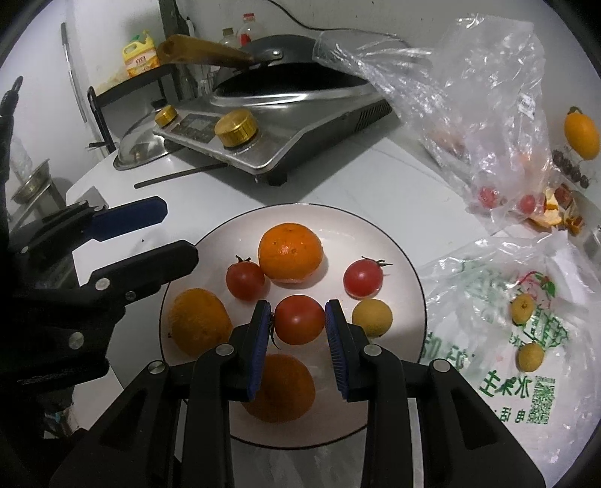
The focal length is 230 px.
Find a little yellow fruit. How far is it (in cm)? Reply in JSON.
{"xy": [372, 317], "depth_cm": 12.8}
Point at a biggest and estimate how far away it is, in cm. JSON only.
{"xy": [290, 252], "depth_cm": 14.6}
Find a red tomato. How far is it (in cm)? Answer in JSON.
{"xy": [299, 325], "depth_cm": 11.1}
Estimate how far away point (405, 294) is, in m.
0.138
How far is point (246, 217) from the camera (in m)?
0.189
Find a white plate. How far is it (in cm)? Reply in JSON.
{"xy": [338, 240], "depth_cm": 18.2}
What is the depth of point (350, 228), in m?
0.178
